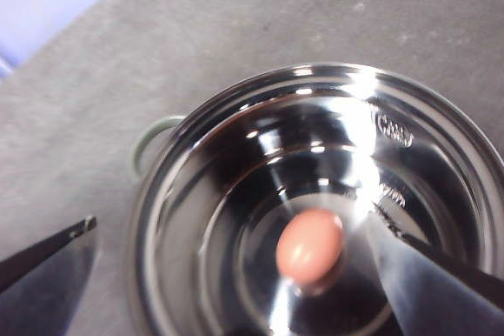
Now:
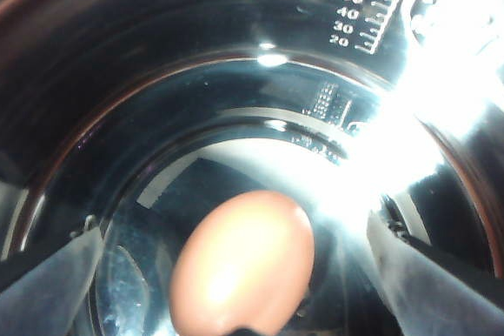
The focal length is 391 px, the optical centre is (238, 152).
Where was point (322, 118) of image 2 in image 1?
[348, 177]
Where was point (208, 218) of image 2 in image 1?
[292, 220]
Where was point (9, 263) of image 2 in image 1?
on the gripper
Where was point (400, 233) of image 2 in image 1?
on the gripper
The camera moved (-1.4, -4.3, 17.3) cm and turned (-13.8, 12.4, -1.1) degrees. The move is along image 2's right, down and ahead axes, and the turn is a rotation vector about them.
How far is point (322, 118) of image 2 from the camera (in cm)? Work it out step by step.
Match in image 1: (348, 177)
Lens distortion: small
Without the rotation = (348, 177) rotated by (13.8, -12.4, 1.1) degrees = (262, 84)
Shift in x = 262 − 322 = -60 px
Pixels from centre = 262 − 238 = 24 px
Depth = (focal length × move right − pixels from centre × move ahead) / shift = (391 × (-1.4) − 24 × 17.3) / (-60) = (-547.4 − 415.2) / (-60) = -962.6 / (-60) = 16.0 cm
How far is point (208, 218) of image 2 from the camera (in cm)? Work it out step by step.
Match in image 1: (292, 220)
Lens distortion: small
Without the rotation = (292, 220) rotated by (13.8, -12.4, 1.1) degrees = (206, 125)
Shift in y = 125 − 218 = -93 px
Pixels from centre = 125 − 152 = -27 px
Depth = (focal length × move down − pixels from centre × move ahead) / shift = (391 × (-4.3) − (-27) × 17.3) / (-93) = (-1681.3 − (-467.1)) / (-93) = -1214.2 / (-93) = 13.1 cm
